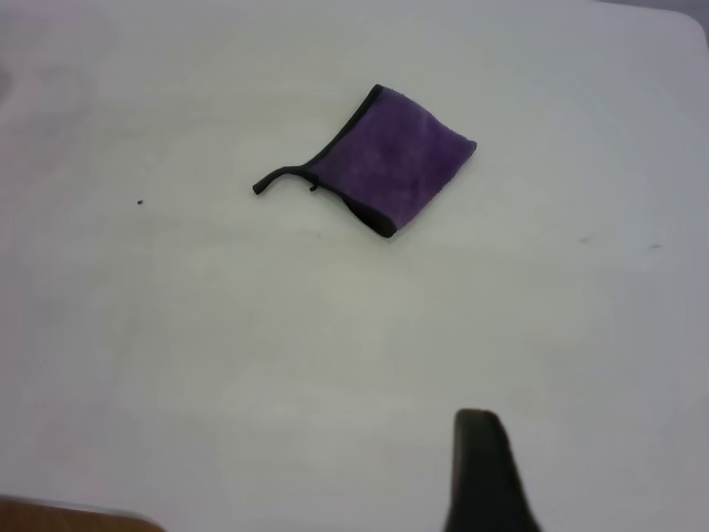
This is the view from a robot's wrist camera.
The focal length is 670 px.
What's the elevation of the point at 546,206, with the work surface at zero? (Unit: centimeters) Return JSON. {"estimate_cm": 0.0}
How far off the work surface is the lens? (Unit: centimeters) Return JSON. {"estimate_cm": 46.2}
